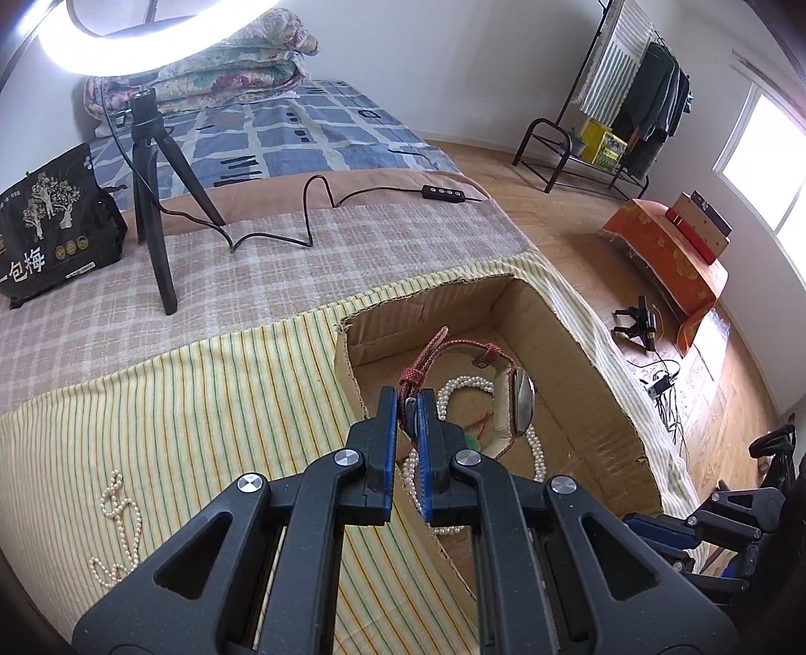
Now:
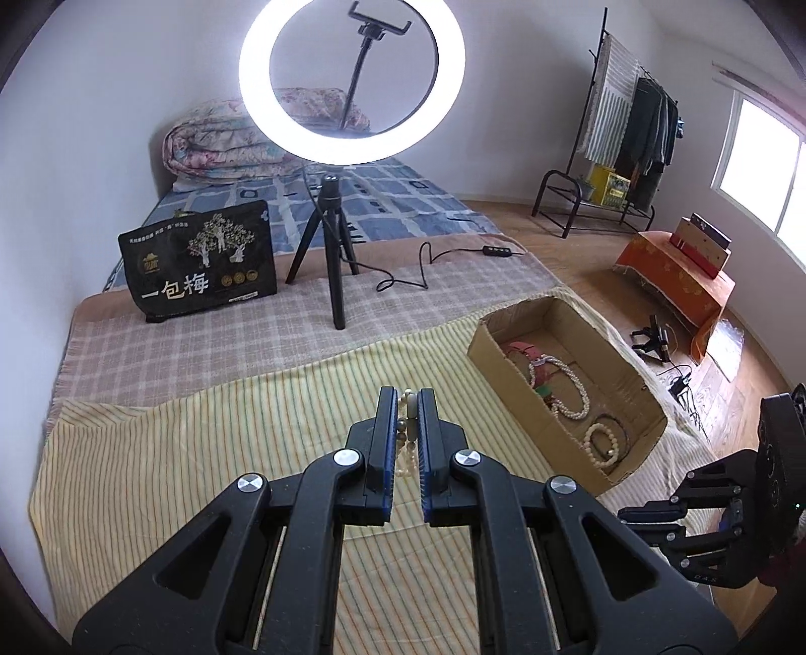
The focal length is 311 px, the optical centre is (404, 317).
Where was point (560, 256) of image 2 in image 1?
[539, 211]
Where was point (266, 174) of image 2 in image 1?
[193, 107]
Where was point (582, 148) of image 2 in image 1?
[578, 100]
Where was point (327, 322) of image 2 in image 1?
[155, 303]
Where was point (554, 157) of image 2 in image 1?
[544, 108]
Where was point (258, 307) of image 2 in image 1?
[93, 282]
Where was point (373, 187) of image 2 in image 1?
[308, 115]
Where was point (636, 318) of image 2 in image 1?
[621, 294]
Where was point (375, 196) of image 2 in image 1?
[305, 124]
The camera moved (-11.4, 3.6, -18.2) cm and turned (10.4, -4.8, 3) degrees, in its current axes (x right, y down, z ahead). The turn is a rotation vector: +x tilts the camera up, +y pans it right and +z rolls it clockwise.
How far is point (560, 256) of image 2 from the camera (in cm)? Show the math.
Same point in image 1: (539, 211)
Lens distortion: too large to triangulate
Estimated depth: about 151.8 cm
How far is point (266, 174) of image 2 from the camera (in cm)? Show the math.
Same point in image 1: (193, 107)
Lens distortion: too large to triangulate
Estimated depth: about 92.1 cm
